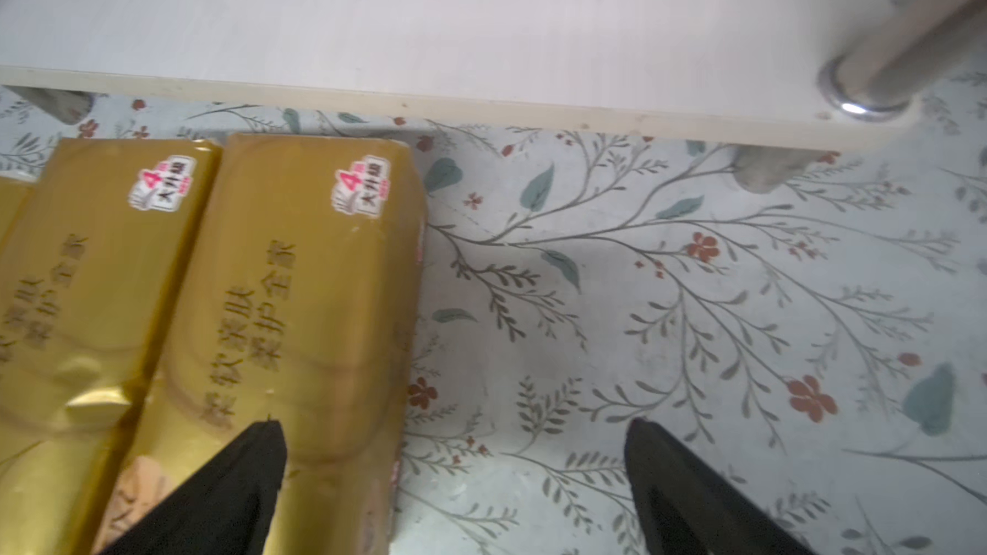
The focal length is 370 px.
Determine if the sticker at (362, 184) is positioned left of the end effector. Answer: Yes.
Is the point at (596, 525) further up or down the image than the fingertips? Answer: Down.
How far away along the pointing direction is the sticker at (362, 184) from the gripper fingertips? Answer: Roughly 7.6 centimeters.
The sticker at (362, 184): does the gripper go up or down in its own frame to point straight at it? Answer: Up.
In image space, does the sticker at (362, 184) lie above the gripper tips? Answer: Yes.
